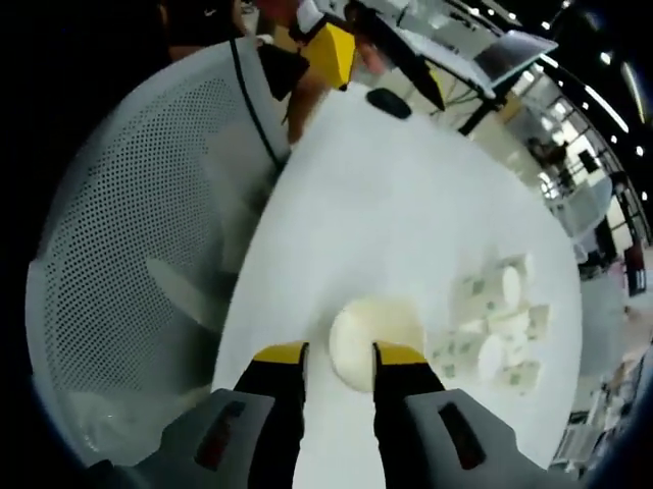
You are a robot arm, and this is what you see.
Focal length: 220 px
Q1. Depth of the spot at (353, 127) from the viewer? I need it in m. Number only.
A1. 0.315

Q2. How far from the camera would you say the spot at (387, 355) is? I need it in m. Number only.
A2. 0.093

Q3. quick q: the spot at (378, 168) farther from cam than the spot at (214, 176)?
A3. Yes.

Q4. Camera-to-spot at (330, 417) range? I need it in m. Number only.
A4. 0.166

